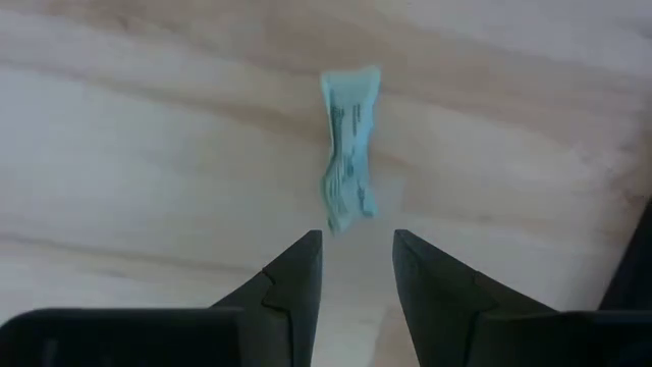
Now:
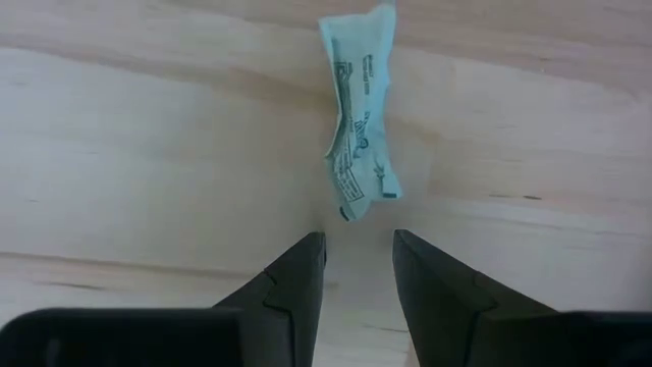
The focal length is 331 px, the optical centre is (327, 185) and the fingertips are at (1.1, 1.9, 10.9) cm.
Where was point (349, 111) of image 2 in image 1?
[340, 146]
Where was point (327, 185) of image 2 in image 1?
[319, 202]
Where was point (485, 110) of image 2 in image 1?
[451, 148]
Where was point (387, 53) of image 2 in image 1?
[372, 104]
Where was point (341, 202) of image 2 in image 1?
[330, 216]
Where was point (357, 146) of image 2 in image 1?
[345, 172]
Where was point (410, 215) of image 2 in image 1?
[385, 229]
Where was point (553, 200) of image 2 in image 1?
[505, 221]
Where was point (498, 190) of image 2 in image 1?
[460, 211]
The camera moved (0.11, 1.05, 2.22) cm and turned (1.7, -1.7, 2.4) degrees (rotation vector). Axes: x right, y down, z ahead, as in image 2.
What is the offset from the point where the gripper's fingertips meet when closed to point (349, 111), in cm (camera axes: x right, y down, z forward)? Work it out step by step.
Same point in image 1: (340, 146)
Lens distortion: small
With the camera's turn undone = (340, 146) rotated by (-1.7, 1.7, -2.4) degrees = (348, 155)
Shift in y = 155 - 111 = 44 px
Pixels from centre = 155 - 185 = -30 px
Depth = (focal length * move down - pixels from centre * move ahead) / shift = (331 * 1.05 - (-30) * 2.22) / 44 = (347.55 - (-66.6)) / 44 = 414.15 / 44 = 9.4 cm
Right of the camera = (x - centre x) * depth / focal length = (349 - 327) * 9.4 / 331 = 0.6 cm
Down from the camera = (y - centre y) * depth / focal length = (111 - 185) * 9.4 / 331 = -2.1 cm
From the fingertips = (right, down, depth) - fingertips = (0.6, -2.1, 9.4) - (1.1, 1.9, 10.9) = (-0.5, -4.0, -1.5) cm
Between the fingers? no
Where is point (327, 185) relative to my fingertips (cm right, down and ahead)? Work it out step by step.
Same point in image 1: (319, 202)
Lens distortion: small
With the camera's turn undone = (319, 202) rotated by (-1.7, 1.7, -2.4) degrees = (330, 212)
Shift in y = 212 - 185 = 27 px
Pixels from centre = 212 - 185 = 27 px
Depth = (focal length * move down - pixels from centre * move ahead) / shift = (331 * 1.05 - 27 * 2.22) / 27 = (347.55 - 59.94) / 27 = 287.61 / 27 = 10.7 cm
Right of the camera = (x - centre x) * depth / focal length = (327 - 327) * 10.7 / 331 = 0.0 cm
Down from the camera = (y - centre y) * depth / focal length = (185 - 185) * 10.7 / 331 = 0.0 cm
From the fingertips = (right, down, depth) - fingertips = (0.0, 0.0, 10.7) - (1.1, 1.9, 10.9) = (-1.1, -1.9, -0.2) cm
Between the fingers? no
